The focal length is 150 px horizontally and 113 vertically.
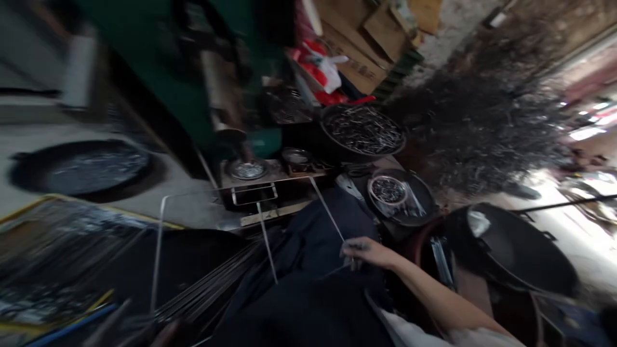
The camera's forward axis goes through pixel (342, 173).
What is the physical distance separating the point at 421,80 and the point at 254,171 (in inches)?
75.89

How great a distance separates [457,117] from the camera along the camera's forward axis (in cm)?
131.6

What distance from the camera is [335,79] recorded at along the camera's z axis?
2.002ft

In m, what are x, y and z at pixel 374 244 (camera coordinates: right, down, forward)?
(0.073, 0.218, 0.348)

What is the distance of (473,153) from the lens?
1140 millimetres

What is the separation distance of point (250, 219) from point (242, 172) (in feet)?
1.021

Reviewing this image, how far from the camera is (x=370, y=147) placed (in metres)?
0.692

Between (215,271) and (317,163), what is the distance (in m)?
0.689

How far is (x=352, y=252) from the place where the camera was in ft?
1.135

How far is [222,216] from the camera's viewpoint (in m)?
0.819

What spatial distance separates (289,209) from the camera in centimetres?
80.0

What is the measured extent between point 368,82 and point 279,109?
0.713 m

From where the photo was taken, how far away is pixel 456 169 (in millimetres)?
1194

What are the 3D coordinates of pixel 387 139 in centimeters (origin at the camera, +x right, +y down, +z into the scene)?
(21.6, -20.8, 71.3)

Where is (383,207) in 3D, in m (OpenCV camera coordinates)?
(0.192, 0.211, 0.704)

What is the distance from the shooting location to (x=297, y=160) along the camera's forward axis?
2.891ft

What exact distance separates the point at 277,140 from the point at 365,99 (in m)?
0.561
